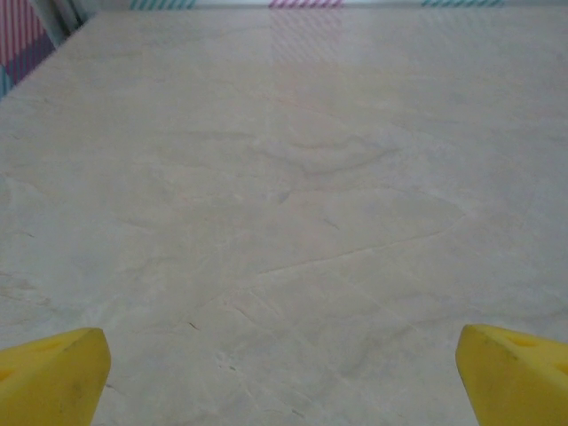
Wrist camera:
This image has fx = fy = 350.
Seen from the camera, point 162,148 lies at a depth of 244 mm.
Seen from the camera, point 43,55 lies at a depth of 419 mm.
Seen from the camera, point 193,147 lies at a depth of 243 mm.
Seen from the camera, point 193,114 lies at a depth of 270 mm.
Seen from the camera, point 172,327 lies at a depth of 161 mm.
